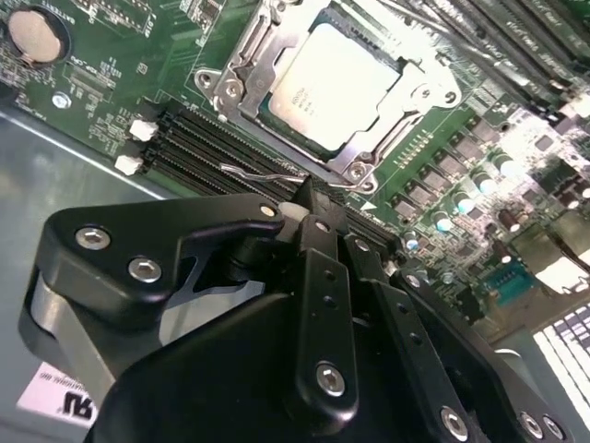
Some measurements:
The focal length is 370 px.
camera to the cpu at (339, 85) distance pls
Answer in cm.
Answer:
15.5 centimetres.
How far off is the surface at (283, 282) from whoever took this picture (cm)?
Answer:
10.5 centimetres.
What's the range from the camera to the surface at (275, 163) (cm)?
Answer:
18.5 centimetres.
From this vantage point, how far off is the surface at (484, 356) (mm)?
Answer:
98 millimetres.
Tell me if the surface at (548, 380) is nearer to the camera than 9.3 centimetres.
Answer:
No.
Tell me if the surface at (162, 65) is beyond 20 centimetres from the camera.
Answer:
No.
